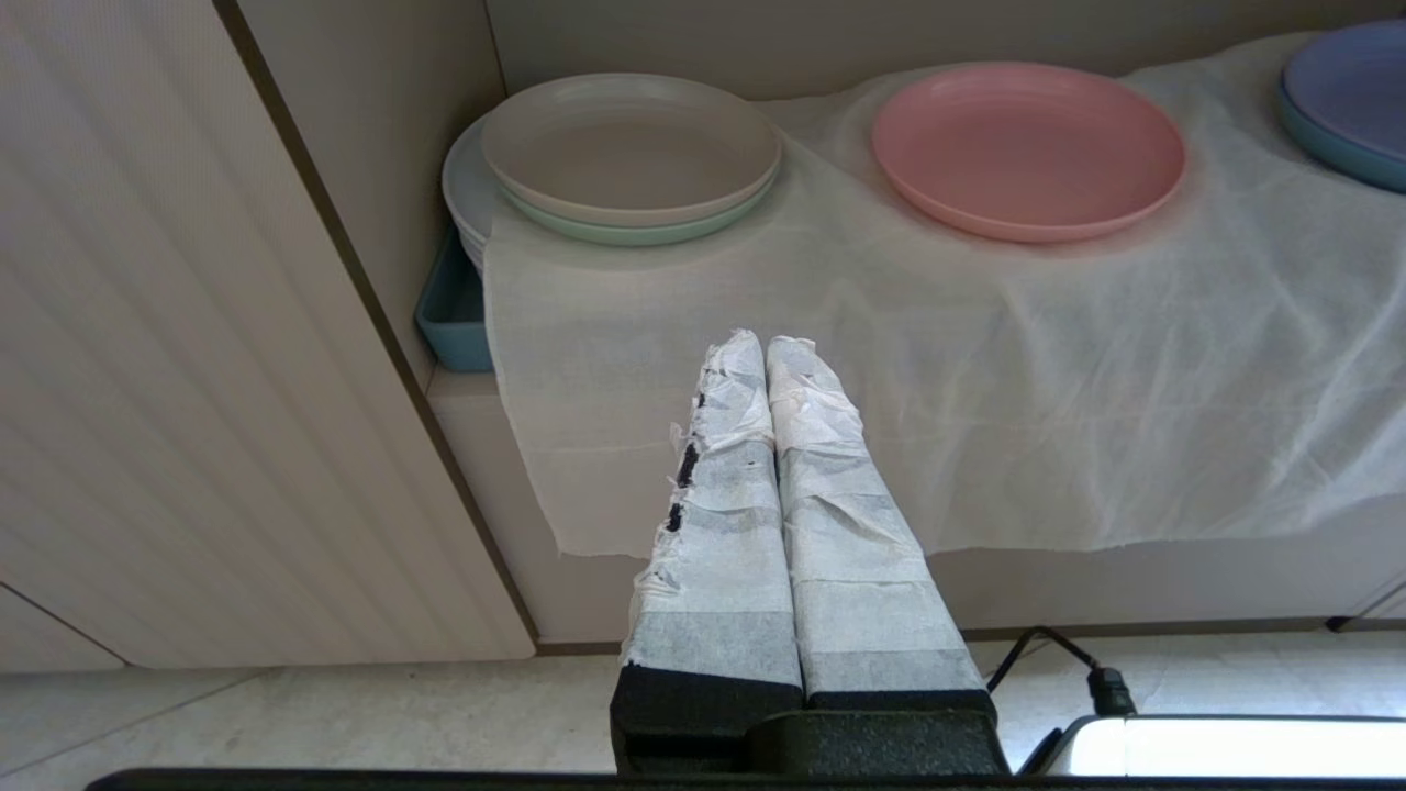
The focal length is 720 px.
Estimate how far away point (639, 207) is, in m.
0.455
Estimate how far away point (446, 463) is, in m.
0.453
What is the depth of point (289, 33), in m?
0.296
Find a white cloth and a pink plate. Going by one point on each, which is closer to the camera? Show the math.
White cloth: pixel (1125, 388), depth ~ 43.4 cm
Pink plate: pixel (1027, 149), depth ~ 48.9 cm
Comparison: 43.4 < 48.9
Closer to the camera: white cloth
